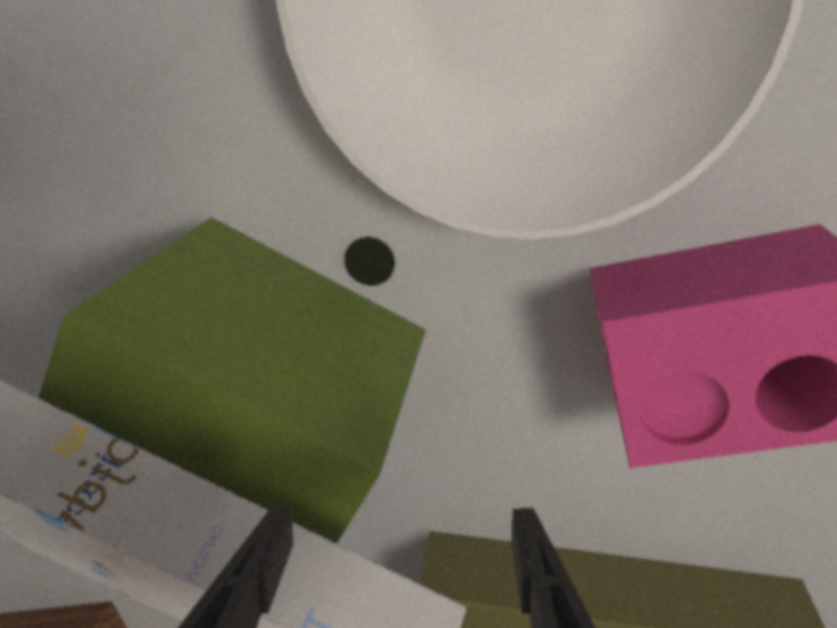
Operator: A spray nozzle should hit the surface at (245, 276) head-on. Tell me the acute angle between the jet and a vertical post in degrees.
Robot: 90°
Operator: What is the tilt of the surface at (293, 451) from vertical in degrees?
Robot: 90°
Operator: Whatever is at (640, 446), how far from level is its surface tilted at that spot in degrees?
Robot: 0°
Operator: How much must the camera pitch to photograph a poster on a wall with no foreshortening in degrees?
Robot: 63°
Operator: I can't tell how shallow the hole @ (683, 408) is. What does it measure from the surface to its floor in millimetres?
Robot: 5 mm
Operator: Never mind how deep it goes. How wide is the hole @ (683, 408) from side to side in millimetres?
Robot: 31 mm
